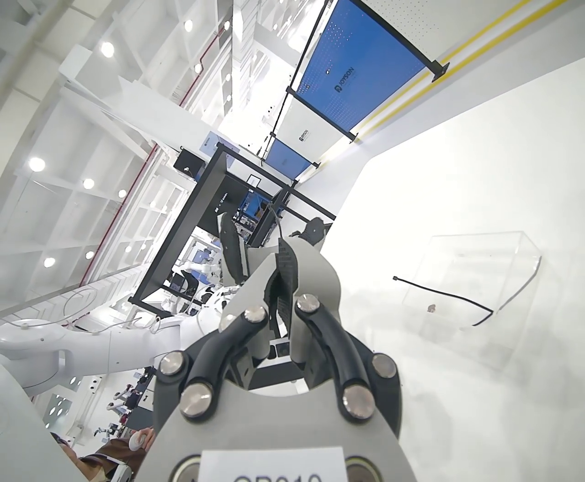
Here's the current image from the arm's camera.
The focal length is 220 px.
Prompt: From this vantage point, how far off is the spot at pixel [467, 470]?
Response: Roughly 15.5cm

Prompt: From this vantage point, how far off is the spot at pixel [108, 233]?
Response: Roughly 415.6cm

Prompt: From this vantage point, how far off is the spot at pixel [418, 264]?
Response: Roughly 31.9cm

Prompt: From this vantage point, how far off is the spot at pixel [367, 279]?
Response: Roughly 40.1cm

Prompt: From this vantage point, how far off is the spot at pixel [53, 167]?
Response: Roughly 290.8cm

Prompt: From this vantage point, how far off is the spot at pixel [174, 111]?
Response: Roughly 297.6cm

